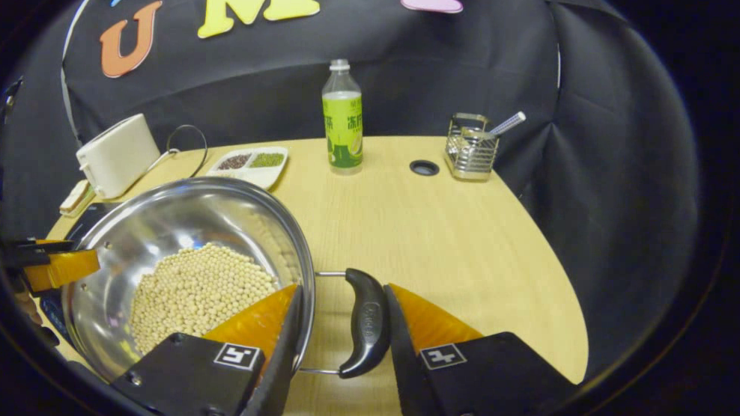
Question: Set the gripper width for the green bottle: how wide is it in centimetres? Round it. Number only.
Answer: 6

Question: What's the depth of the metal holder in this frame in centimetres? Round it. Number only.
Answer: 34

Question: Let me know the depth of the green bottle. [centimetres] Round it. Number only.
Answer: 32

